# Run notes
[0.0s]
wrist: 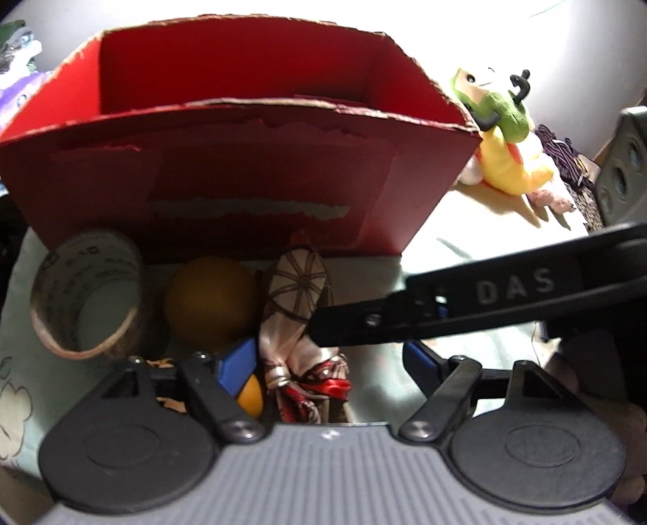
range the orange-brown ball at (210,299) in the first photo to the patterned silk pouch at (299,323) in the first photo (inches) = 2
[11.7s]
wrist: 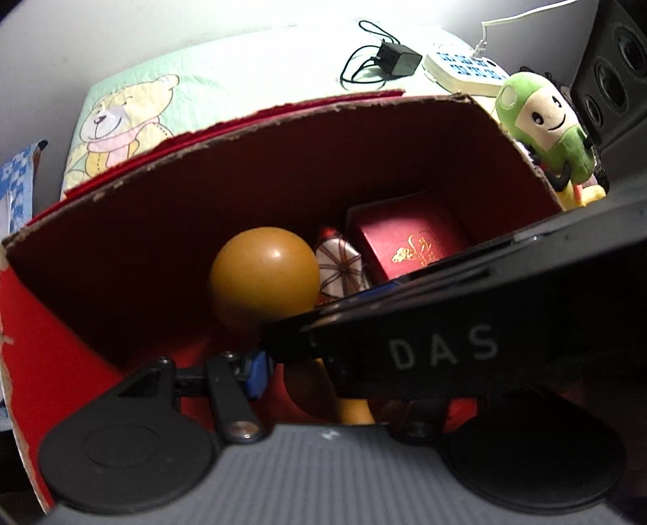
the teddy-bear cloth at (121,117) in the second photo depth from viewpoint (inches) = 11
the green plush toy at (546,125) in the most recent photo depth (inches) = 8
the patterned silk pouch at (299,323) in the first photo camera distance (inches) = 6
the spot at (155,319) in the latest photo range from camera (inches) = 8
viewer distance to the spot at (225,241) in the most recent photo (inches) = 7
